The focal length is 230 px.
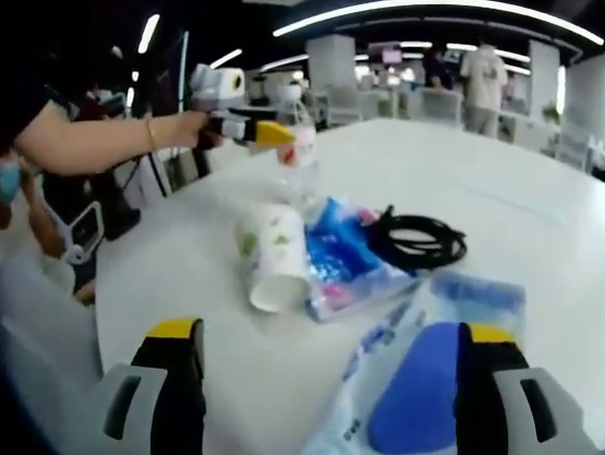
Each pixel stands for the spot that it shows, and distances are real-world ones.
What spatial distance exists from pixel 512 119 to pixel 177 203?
3.31 metres

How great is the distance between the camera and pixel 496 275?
178 millimetres

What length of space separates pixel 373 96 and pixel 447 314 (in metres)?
3.63

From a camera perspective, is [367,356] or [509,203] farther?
[509,203]

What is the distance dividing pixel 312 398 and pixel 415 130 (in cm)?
87.3

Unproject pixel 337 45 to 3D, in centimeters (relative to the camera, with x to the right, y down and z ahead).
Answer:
(65.7, -407.7, 396.2)

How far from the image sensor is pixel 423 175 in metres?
0.40

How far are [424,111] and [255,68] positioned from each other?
14.794ft

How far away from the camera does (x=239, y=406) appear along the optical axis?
128 mm

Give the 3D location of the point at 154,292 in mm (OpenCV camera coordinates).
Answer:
(-186, 81, 236)

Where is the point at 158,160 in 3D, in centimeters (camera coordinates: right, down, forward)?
(-101.2, -44.6, 133.6)

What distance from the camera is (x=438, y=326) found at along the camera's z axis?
14.5cm

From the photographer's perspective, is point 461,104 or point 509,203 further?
point 461,104

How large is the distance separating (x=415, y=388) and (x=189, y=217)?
15.90 inches

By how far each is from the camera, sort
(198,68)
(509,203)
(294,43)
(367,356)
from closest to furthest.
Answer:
(367,356) → (198,68) → (509,203) → (294,43)

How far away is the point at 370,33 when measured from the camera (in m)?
3.71

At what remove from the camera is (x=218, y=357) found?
166 mm

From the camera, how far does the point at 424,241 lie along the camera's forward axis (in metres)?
0.23

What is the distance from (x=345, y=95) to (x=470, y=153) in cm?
248.8

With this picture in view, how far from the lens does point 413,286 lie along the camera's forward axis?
0.19 metres

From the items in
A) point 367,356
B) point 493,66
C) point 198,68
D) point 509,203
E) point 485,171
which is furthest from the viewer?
point 493,66

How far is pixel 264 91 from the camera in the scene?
4.76 meters

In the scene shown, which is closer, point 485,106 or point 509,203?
point 509,203
